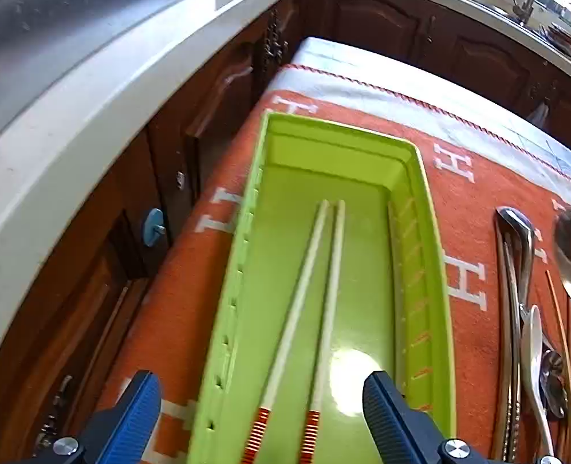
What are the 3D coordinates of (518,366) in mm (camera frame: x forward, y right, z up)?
(194, 166, -85)

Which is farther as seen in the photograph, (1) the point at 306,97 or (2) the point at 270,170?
(1) the point at 306,97

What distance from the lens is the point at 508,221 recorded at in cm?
27.4

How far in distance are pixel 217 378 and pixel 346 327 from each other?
0.086 m

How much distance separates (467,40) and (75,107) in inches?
39.40

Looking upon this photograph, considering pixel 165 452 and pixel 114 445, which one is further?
pixel 165 452

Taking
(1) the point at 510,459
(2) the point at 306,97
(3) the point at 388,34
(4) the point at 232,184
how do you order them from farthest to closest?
(3) the point at 388,34, (2) the point at 306,97, (4) the point at 232,184, (1) the point at 510,459

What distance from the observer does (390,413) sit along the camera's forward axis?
3.39 inches

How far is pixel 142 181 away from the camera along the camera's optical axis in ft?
0.894

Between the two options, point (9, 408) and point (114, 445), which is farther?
point (9, 408)

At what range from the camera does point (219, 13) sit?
0.877 feet

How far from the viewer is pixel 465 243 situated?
268 mm

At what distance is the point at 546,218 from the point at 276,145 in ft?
1.015

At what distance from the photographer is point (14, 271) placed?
117mm

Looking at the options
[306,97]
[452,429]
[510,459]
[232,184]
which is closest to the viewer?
[452,429]

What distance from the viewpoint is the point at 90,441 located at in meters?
0.066

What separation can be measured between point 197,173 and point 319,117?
160 mm

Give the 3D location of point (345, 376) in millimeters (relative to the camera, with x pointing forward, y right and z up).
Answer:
(183, 35, -80)

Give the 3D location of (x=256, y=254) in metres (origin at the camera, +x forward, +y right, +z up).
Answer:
(0.224, -0.018, -0.014)

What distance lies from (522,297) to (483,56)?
878 millimetres

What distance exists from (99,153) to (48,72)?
0.235 ft

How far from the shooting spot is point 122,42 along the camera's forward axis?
0.212m

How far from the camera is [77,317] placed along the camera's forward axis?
0.222 meters
